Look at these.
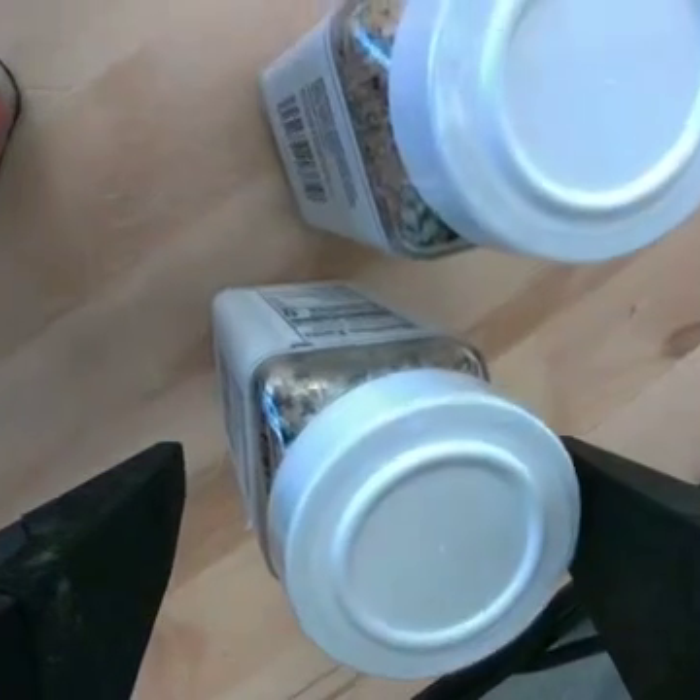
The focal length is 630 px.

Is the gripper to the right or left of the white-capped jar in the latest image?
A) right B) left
B
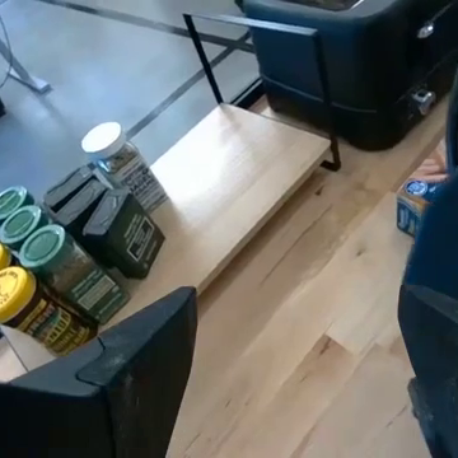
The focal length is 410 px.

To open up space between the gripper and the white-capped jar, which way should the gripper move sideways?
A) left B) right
B
